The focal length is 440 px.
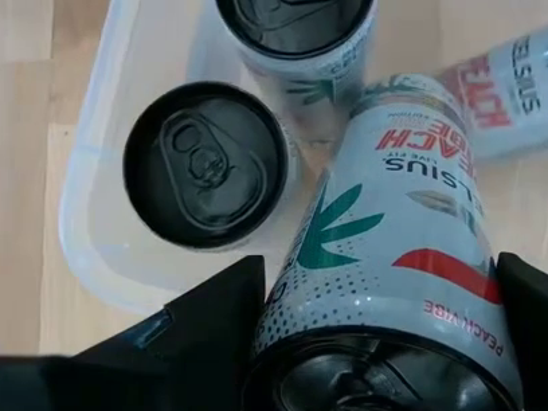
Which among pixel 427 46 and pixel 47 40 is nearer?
pixel 427 46

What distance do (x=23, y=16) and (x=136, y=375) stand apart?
36.7 centimetres

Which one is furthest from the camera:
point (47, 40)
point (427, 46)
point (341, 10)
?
point (47, 40)

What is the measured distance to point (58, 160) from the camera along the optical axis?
326mm

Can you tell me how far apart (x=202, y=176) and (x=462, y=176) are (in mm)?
80

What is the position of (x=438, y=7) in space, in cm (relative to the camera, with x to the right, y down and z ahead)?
(11.5, -13.9, 29.1)

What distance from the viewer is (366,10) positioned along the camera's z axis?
133 millimetres

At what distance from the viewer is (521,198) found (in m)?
0.27

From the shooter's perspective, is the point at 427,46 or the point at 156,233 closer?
the point at 156,233

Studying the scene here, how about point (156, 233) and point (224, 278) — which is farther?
point (156, 233)

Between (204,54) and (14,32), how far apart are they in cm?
14.6

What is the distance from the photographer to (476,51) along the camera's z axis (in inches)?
11.22

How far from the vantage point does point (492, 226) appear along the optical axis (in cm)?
27.6

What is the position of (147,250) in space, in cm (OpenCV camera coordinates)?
(-8.6, 3.1, 31.1)

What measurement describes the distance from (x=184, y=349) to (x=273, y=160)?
84 mm

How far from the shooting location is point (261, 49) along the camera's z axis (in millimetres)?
139

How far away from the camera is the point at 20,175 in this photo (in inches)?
12.97

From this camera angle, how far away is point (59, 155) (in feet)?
1.07

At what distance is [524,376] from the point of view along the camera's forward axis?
7.9 centimetres

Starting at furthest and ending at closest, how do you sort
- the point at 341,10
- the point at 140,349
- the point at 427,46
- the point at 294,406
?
1. the point at 427,46
2. the point at 341,10
3. the point at 294,406
4. the point at 140,349

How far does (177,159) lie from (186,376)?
91 millimetres

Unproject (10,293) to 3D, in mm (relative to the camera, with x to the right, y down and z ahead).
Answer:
(-183, 61, 324)

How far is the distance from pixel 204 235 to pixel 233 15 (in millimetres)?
73
